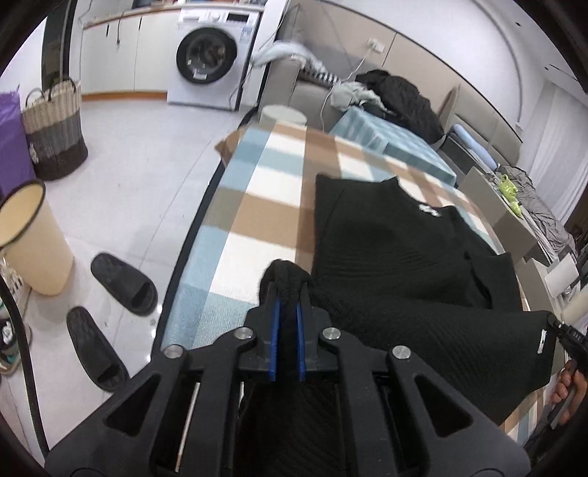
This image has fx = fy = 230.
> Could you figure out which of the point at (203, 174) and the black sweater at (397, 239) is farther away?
The point at (203, 174)
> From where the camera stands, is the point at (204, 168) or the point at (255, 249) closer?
The point at (255, 249)
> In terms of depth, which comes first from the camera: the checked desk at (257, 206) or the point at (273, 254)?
The point at (273, 254)
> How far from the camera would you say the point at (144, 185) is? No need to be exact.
0.97 metres
